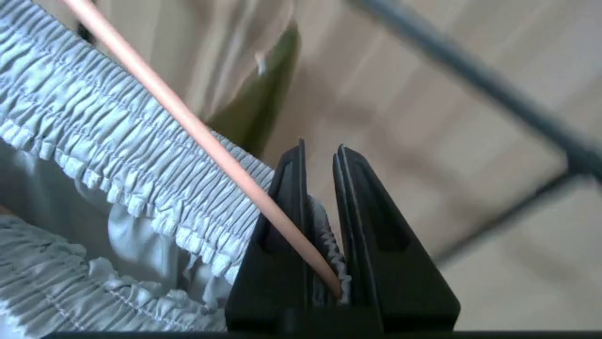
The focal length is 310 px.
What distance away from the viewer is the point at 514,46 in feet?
1.551

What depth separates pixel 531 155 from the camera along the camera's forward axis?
1.869 ft

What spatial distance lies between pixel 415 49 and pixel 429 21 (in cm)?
4.9

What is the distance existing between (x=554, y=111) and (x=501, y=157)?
11.8cm

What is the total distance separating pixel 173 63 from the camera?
0.746 meters

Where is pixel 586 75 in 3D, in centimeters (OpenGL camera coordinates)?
(44.2, 14.4, -45.9)

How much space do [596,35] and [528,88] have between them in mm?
102

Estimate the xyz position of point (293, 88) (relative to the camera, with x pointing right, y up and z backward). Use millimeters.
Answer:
(-9, 177, -668)

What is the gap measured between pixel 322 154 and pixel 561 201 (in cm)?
50.6

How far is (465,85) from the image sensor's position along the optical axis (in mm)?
537

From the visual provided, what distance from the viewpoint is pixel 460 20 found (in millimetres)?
477

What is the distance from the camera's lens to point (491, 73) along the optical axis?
510 mm

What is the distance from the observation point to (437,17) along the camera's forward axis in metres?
0.486

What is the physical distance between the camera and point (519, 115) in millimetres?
532

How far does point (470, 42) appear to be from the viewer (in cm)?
49.3

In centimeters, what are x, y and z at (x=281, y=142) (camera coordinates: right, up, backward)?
(-4.0, 7.0, -78.0)
